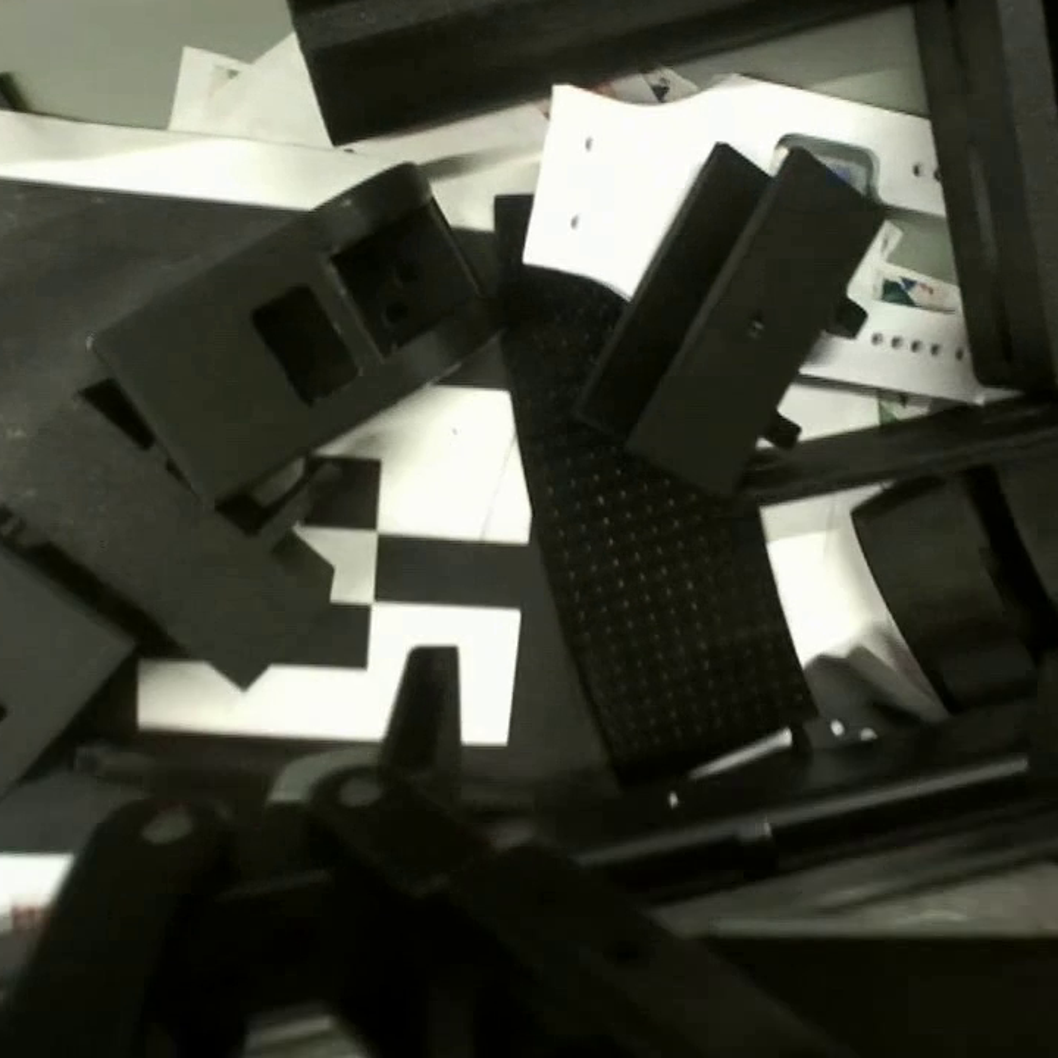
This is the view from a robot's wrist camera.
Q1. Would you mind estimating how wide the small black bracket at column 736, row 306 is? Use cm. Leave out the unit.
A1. 4.5

